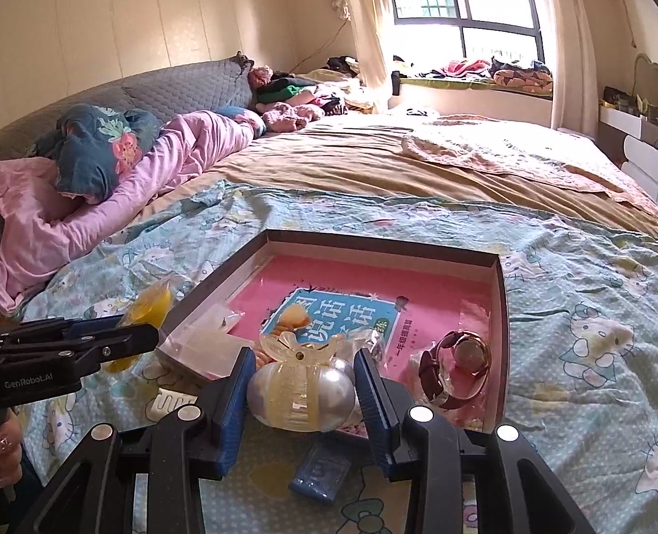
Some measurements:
1. Check whether the distance from the camera to point (95, 230) is below 100cm.
A) No
B) Yes
B
2. Check whether the distance from the camera to point (376, 63) is below 90cm.
A) No
B) Yes
A
3. Check whether the distance from the camera to point (539, 381) is below 30cm.
A) No
B) Yes
B
4. Check whether the distance from the camera to point (312, 220) is below 80cm.
A) Yes
B) No
A
5. Check whether the distance from the camera to point (467, 59) is below 100cm.
A) Yes
B) No
B
6. Check whether the distance from the camera to point (235, 192) is below 96cm.
A) No
B) Yes
B
7. I'd like the distance from the camera to point (235, 233).
A) 71.6cm
B) 50.7cm
B
8. How far is point (235, 233) to point (95, 230)?
A) 38.7cm
B) 18.8cm
A
